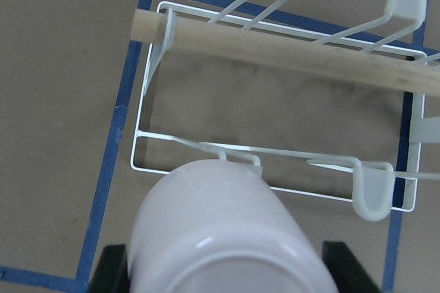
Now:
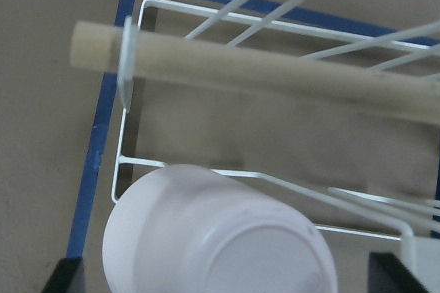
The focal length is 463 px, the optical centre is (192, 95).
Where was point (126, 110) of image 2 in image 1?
[143, 93]
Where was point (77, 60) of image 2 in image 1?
[135, 35]
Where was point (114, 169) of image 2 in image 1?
[133, 141]
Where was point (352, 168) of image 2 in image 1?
[328, 145]
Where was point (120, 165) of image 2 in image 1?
[138, 138]
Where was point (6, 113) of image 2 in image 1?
[43, 94]
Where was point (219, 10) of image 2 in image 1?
[220, 12]
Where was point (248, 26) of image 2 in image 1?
[241, 26]
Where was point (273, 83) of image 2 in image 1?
[266, 53]
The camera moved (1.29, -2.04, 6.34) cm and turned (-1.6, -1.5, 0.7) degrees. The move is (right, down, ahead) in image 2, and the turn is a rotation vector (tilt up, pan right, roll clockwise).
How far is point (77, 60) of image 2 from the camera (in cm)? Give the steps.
In image 1: (135, 35)
Lens distortion: small
Corrected for the turn = (135, 35) rotated by (1.6, 1.5, -0.7) degrees = (146, 23)
Disparity in x = 146 − 77 = 69 px
Pixels from centre = 146 − 192 = -46 px
Depth = (focal length × move right − pixels from centre × move ahead) ÷ disparity = (463 × 1.29 − (-46) × 6.34) ÷ 69 = (597.27 − (-291.64)) ÷ 69 = 888.91 ÷ 69 = 12.9 cm
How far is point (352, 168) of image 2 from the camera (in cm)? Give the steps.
In image 1: (328, 145)
Lens distortion: small
Corrected for the turn = (328, 145) rotated by (1.6, 1.5, -0.7) degrees = (341, 131)
Disparity in y = 131 − 168 = -37 px
Pixels from centre = 131 − 95 = 36 px
Depth = (focal length × move down − pixels from centre × move ahead) ÷ disparity = (463 × (-2.04) − 36 × 6.34) ÷ (-37) = (-944.52 − 228.24) ÷ (-37) = -1172.76 ÷ (-37) = 31.7 cm
